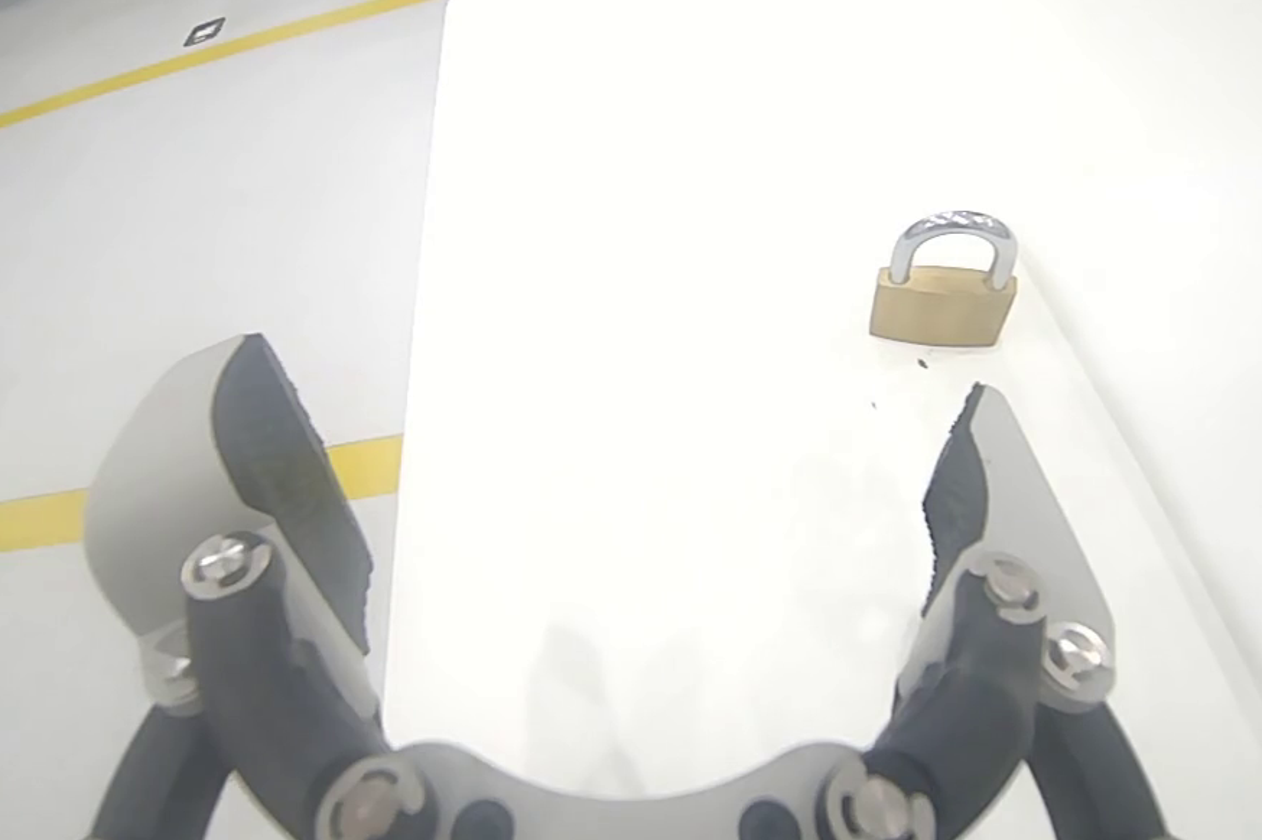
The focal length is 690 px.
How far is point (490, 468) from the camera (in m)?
0.269
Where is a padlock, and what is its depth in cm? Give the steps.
Position in the image: (945, 285)
Opposite edges: (882, 267), (1017, 289)
Size in pixels = √((1017 - 882)² + (289 - 267)²) = 137 px
Actual size ≈ 4.6 cm
Distance from the camera = focal length · actual size / size in pixels = 690 · 4.6 / 137 = 23.2 cm
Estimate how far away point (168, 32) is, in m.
2.151
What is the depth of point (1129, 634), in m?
0.195
